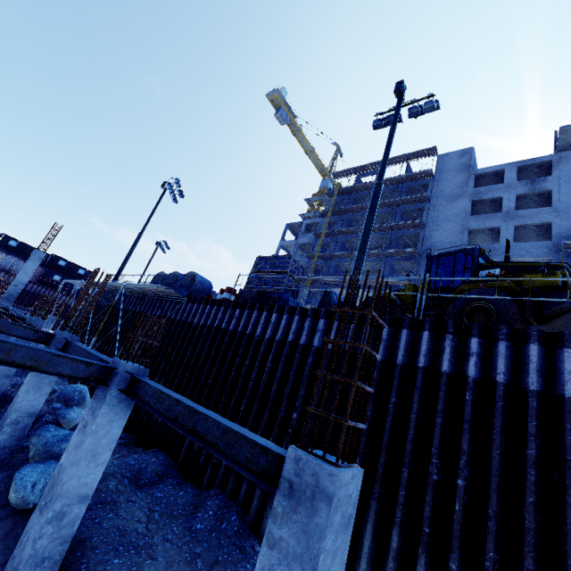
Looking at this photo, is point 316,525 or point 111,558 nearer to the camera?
point 316,525

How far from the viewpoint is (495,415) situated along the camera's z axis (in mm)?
5598

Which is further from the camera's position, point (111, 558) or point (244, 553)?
point (244, 553)

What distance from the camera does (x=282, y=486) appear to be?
9.54 feet

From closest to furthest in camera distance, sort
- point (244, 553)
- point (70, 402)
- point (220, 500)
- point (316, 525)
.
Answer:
point (316, 525) < point (244, 553) < point (220, 500) < point (70, 402)

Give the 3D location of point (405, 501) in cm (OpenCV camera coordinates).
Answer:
(245, 441, 582)

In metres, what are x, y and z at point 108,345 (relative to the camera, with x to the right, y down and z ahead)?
(-10.47, 3.56, 16.88)

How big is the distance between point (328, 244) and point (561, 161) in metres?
26.8

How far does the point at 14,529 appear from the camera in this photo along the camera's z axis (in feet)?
20.7

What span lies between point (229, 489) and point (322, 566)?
22.5ft

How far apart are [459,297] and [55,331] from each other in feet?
43.2

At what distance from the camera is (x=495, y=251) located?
2948 centimetres

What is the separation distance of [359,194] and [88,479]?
149 ft

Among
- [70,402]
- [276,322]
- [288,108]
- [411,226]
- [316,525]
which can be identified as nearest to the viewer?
[316,525]

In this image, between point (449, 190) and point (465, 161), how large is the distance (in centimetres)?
465

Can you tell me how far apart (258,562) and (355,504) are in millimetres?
1079

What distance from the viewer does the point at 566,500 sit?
464cm

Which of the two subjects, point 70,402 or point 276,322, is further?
point 70,402

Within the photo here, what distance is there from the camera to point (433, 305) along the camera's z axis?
11047 millimetres

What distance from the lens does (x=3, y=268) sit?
3816cm

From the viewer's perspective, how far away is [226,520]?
7.34 metres

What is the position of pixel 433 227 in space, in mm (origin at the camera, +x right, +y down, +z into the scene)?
(17988, -7119, 34781)

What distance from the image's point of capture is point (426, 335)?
6996mm
